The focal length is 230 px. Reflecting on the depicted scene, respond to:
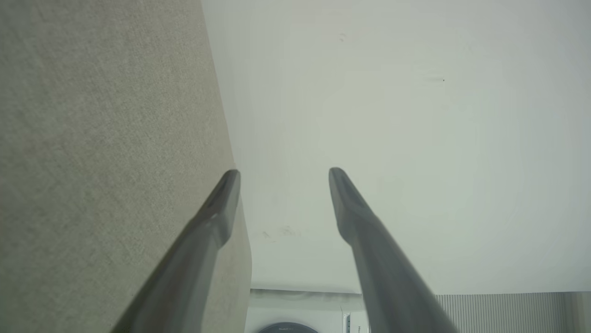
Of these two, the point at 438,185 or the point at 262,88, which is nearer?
the point at 262,88

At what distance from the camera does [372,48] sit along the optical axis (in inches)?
21.04

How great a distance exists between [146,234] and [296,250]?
2.957ft

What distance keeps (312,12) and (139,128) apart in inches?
18.36

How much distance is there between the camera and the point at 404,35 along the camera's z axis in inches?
20.31

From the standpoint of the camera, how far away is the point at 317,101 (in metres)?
0.612

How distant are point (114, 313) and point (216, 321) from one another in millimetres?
217

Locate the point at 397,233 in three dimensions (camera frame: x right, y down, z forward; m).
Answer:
(0.427, 0.306, 0.915)

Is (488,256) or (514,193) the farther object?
(488,256)

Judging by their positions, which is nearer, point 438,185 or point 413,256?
point 438,185

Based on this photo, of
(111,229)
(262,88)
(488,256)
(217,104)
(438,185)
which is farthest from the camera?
(488,256)

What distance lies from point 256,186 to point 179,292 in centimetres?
74.6

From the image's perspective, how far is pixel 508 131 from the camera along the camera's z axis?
64.1cm

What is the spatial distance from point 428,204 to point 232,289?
0.737 meters

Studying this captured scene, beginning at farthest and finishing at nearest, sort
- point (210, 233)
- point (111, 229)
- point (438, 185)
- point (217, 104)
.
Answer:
point (438, 185) > point (217, 104) > point (111, 229) > point (210, 233)

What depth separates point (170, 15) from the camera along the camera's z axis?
21.9cm

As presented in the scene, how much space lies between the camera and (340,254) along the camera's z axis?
1.014m

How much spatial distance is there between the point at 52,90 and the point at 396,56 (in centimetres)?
61.2

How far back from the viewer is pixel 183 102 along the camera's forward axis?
0.246 metres

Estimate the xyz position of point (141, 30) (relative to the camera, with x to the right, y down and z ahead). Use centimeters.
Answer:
(-12.5, -10.4, 17.8)

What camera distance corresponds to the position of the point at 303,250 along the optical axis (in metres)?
1.007

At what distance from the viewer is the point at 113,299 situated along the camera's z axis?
157 millimetres

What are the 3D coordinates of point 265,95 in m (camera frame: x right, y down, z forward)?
(-0.077, -0.169, 0.606)
